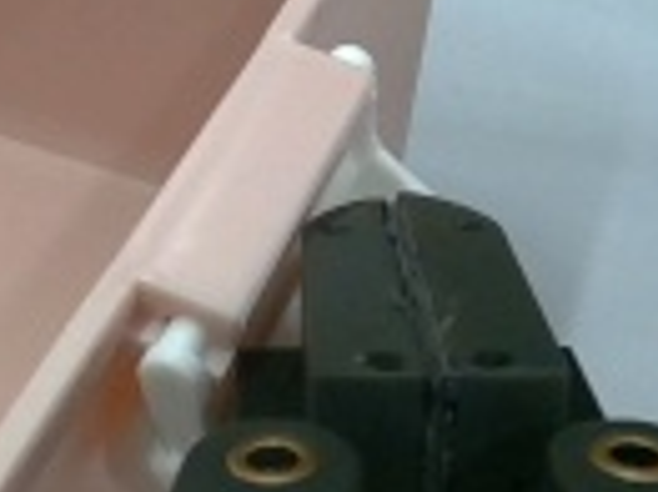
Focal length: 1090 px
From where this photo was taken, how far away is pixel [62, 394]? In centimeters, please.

About 8 cm.

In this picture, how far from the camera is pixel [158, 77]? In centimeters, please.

Approximately 24 cm.

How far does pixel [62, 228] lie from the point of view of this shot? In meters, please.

I'd say 0.26 m.

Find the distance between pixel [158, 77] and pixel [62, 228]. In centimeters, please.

They're about 5 cm apart.

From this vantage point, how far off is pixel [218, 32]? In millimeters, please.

Pixel [218, 32] sits about 223 mm away.

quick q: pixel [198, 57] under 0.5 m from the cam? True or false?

true

